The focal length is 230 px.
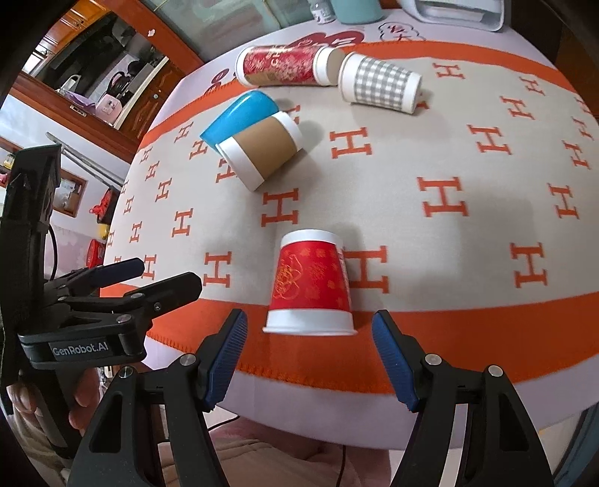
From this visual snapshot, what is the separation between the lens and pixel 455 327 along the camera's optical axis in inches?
6.34

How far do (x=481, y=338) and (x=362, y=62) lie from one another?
29.9cm

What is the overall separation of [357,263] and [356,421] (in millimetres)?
151

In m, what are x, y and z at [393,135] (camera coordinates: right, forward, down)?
(0.093, 0.219, -0.135)

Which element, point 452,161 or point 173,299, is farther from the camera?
point 452,161

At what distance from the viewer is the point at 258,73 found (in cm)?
26.7

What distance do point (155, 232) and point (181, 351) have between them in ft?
0.68

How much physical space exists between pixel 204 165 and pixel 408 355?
0.37 m

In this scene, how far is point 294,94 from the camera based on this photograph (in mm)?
290

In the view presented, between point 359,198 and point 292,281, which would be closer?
point 292,281

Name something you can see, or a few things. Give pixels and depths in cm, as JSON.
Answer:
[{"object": "red paper cup", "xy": [310, 284], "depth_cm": 15.4}]

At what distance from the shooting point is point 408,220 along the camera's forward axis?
0.20m

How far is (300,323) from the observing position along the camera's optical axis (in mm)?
142

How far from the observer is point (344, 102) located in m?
0.25

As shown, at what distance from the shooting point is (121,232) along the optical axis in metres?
0.40

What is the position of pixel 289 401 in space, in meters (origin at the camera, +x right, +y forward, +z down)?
(-0.021, 0.197, 0.144)

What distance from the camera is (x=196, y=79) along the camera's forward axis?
48.3 cm

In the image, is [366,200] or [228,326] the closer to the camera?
[228,326]
